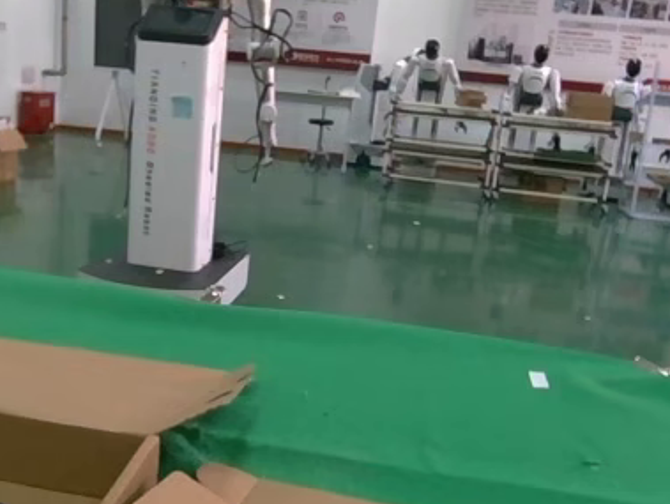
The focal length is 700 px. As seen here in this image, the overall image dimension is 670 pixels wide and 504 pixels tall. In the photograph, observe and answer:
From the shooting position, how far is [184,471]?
0.48 meters

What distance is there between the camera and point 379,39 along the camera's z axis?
6.45 metres

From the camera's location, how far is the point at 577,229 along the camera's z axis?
5284 millimetres

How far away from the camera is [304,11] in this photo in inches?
251.65

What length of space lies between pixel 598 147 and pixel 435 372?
5.78 meters

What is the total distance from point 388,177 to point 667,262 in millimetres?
2460

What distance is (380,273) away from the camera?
3.80 m

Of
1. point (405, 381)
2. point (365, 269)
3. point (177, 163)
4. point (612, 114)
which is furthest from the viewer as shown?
point (612, 114)

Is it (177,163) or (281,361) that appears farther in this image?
(177,163)

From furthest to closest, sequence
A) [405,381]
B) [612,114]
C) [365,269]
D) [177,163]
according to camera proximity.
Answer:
[612,114] → [365,269] → [177,163] → [405,381]

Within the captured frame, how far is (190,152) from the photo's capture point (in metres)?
2.52

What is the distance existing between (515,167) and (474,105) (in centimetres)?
64.7

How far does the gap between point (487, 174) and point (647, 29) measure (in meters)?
1.93

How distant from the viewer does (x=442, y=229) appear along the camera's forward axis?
485.4 centimetres

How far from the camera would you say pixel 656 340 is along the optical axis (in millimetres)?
3226

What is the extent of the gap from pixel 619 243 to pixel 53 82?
541.2 cm

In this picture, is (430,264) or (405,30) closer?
(430,264)

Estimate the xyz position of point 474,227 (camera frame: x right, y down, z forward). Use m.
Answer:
(0.982, -0.173, 5.017)

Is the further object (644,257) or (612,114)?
(612,114)

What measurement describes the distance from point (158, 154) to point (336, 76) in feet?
13.97

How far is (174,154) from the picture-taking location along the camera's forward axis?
2521 millimetres

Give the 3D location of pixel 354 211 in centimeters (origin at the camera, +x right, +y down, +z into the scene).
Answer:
(13.4, -29.4, 510.4)

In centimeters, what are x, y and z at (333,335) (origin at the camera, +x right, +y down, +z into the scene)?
(-0.3, 9.3, 77.1)
